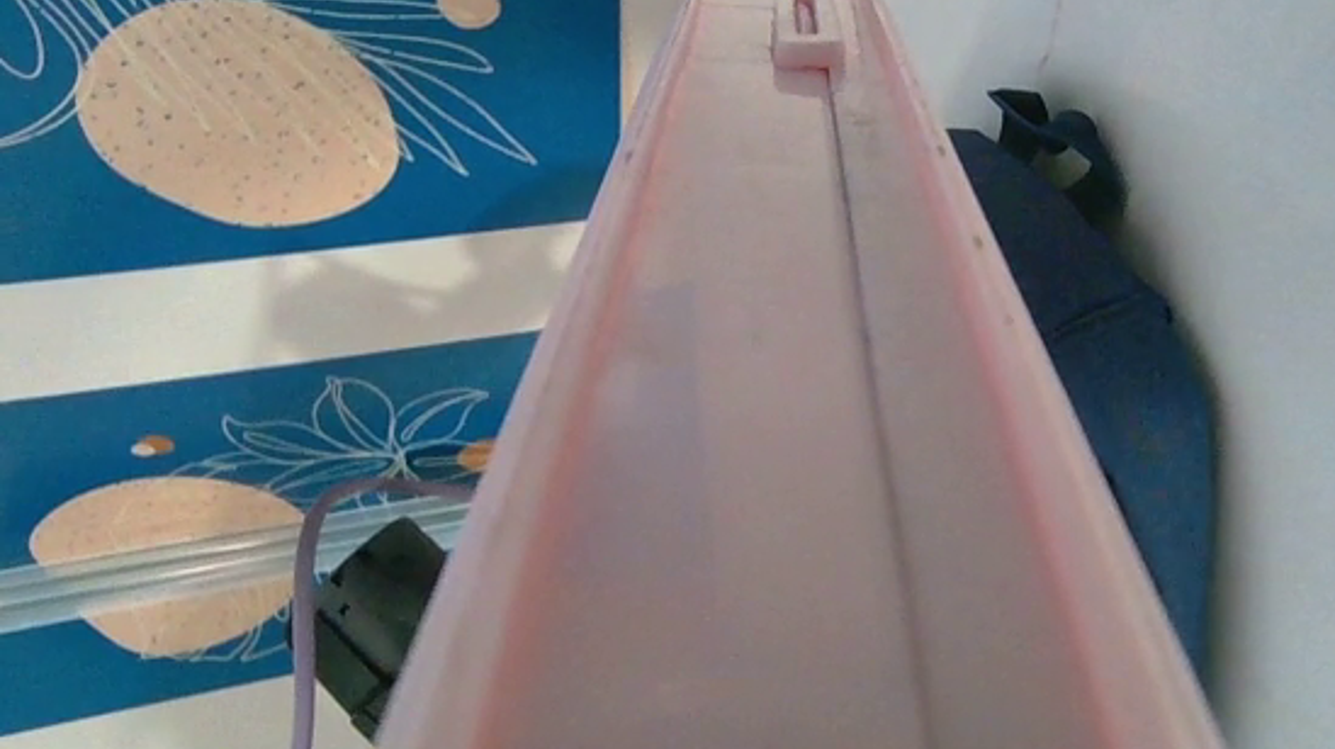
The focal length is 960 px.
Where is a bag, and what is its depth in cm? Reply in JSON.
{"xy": [1095, 341], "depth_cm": 30.4}
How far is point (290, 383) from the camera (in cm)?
77.6
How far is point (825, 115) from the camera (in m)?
0.143
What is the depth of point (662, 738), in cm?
6.7
